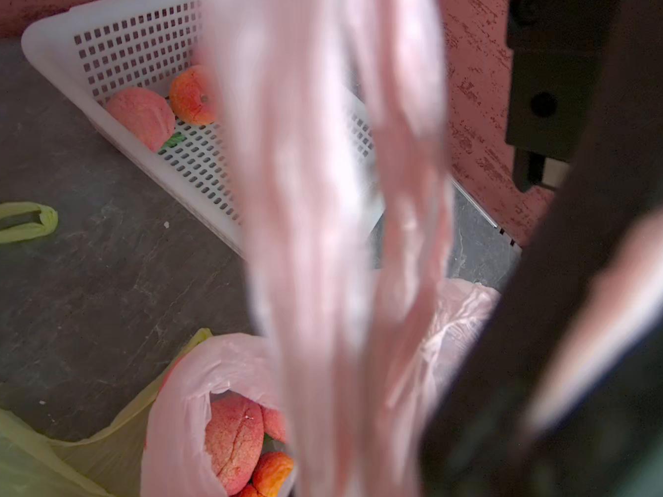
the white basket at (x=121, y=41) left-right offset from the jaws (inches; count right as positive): -10.1
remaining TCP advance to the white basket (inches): 13.6
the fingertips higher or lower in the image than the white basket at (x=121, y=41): lower
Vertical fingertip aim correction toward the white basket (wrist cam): up
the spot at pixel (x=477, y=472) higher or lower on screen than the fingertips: lower
